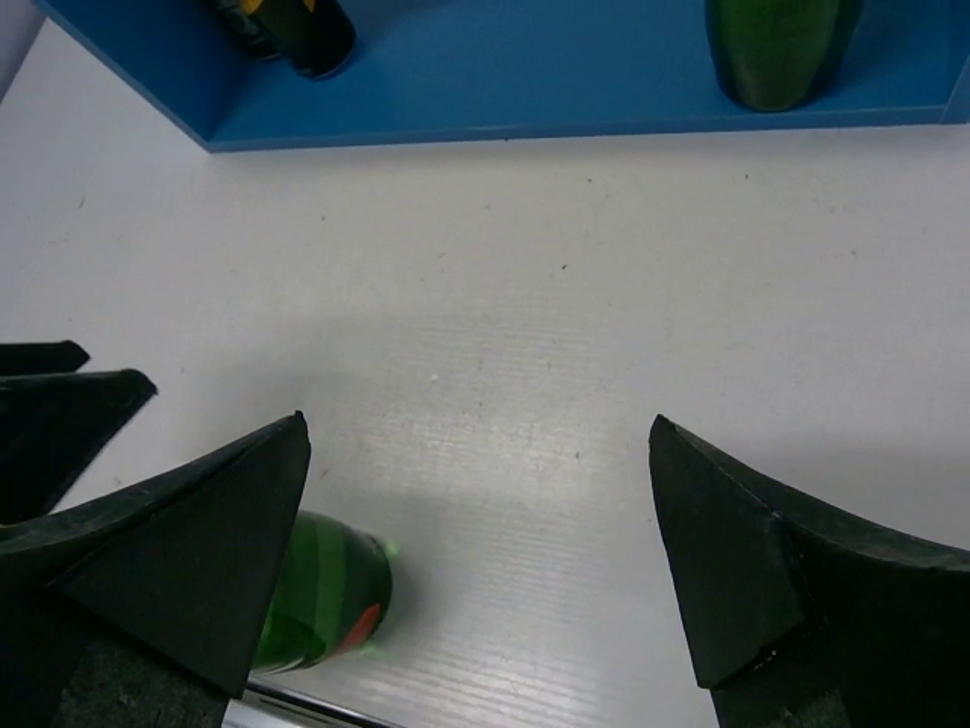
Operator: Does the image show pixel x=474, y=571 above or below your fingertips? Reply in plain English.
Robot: Pixel x=474, y=571 appears below the fingertips in the image.
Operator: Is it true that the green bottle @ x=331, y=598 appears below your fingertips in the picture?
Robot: Yes.
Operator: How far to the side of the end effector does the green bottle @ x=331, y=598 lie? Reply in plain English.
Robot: The lateral move that lines the hand up with the green bottle @ x=331, y=598 is 2.6 inches left.
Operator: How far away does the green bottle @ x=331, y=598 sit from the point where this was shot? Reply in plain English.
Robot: The range from the camera to the green bottle @ x=331, y=598 is 10.0 inches.
